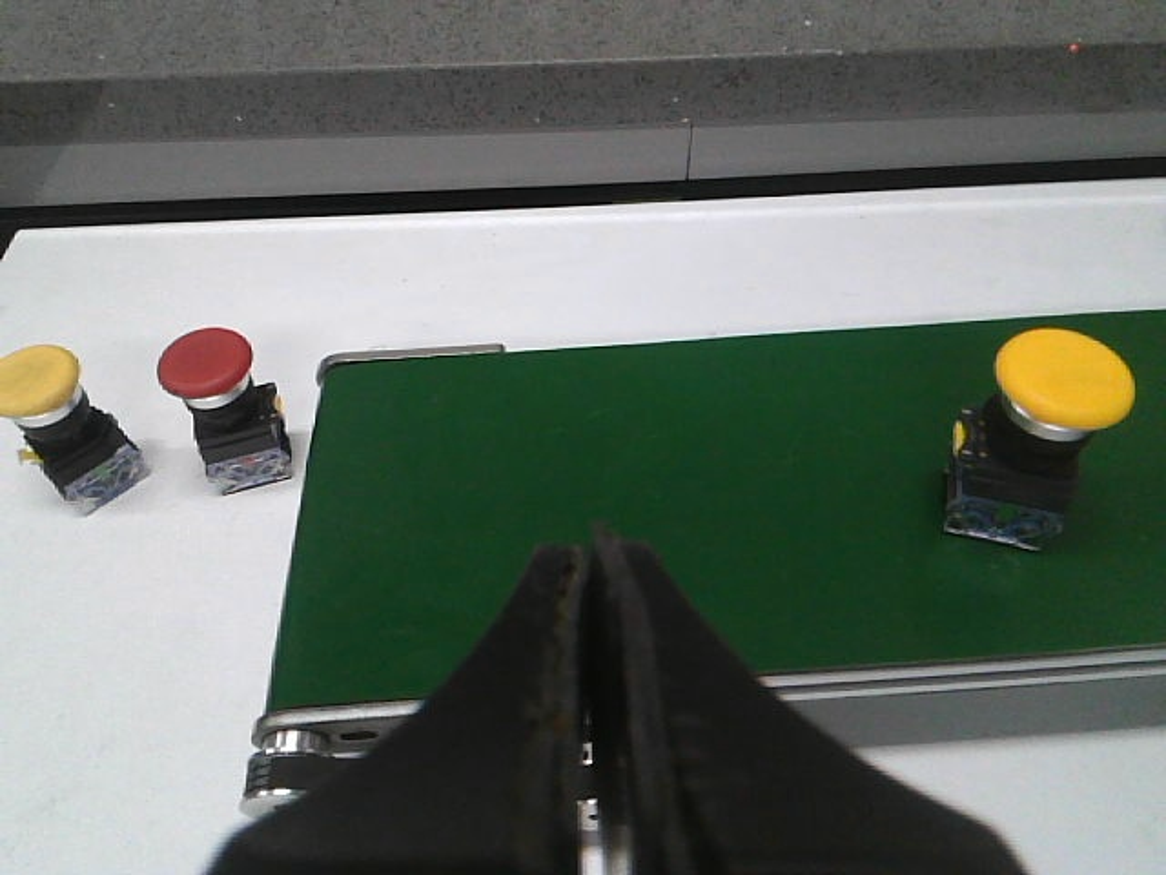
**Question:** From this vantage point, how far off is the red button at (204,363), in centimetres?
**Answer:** Close to 37.4 cm.

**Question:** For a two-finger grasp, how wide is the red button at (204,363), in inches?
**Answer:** roughly 1.5 in

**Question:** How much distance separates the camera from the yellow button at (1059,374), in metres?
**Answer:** It's about 0.288 m away.

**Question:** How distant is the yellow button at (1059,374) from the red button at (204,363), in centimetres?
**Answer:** About 32.2 cm, straight-line.

